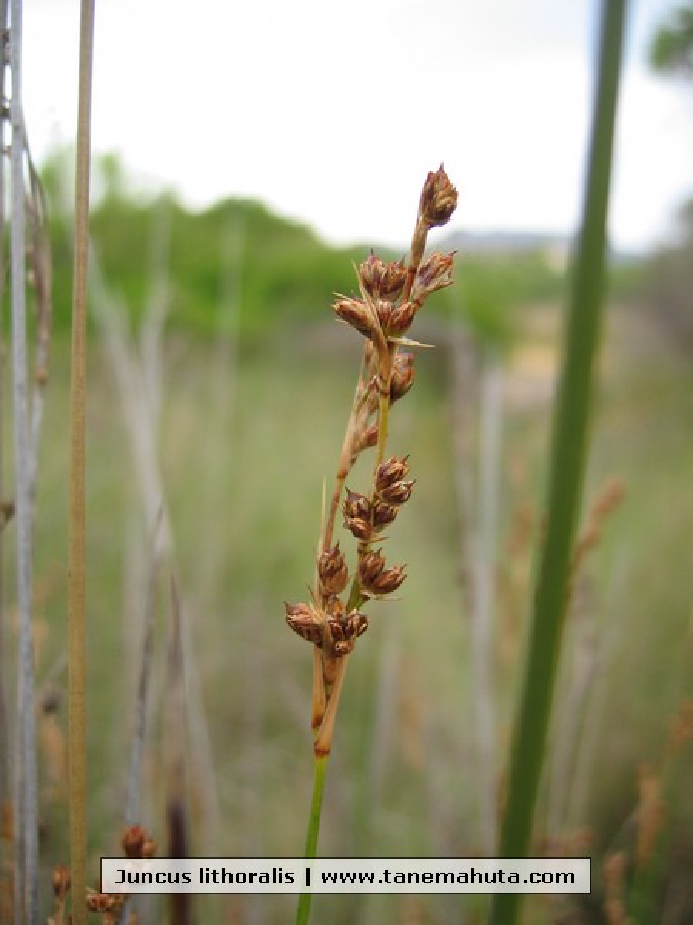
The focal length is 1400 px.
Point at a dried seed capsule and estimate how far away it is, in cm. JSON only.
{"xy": [438, 199], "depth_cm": 13.4}
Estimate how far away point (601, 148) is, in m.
0.112
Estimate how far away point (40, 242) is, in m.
0.189
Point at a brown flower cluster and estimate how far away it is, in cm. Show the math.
Pixel: (368, 430)
Edge pixels: (318, 726), (433, 171)
Span in pixels = √((433 − 318)² + (726 − 171)²) = 567 px
Real span ≈ 5.6 cm
Depth = focal length × real span / span in pixels = 1400 × 5.6 / 567 = 13.8 cm
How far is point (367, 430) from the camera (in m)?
0.142
